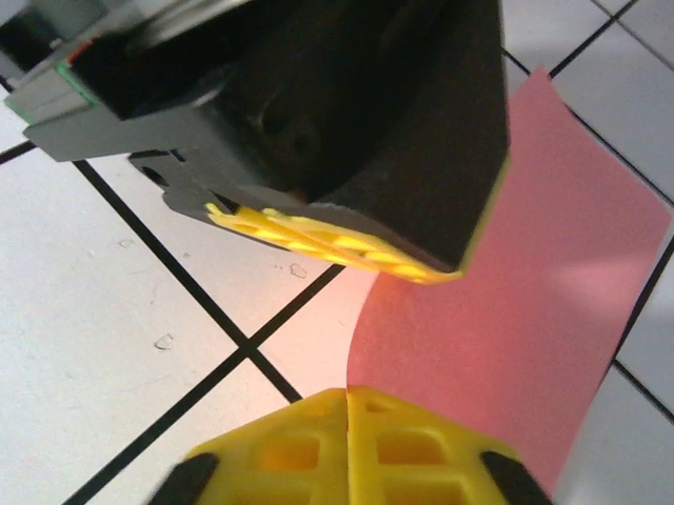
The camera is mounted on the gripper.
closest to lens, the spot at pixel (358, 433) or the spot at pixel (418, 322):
the spot at pixel (358, 433)
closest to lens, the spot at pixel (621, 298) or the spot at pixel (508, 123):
the spot at pixel (508, 123)
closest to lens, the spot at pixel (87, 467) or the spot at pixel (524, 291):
the spot at pixel (87, 467)
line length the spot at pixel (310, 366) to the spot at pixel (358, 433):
6.7 cm
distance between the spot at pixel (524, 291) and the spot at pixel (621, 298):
4.9 cm
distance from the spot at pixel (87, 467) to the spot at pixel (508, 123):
13.4 cm
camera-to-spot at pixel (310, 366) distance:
13.4 cm
